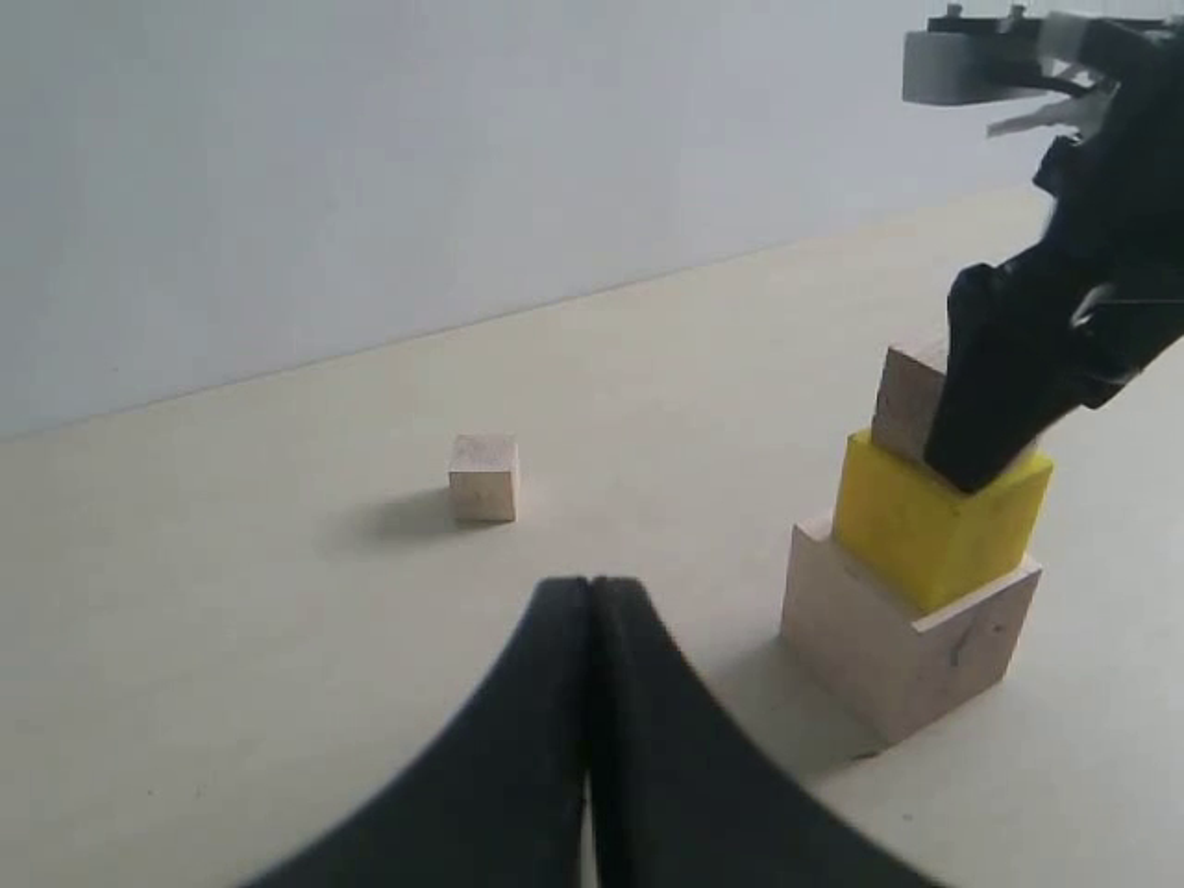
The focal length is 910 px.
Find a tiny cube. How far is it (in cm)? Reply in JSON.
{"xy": [483, 472], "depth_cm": 55.0}
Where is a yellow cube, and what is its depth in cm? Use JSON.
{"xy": [935, 541], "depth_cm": 37.8}
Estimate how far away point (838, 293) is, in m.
0.811
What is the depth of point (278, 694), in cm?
46.8
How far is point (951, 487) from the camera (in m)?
0.370
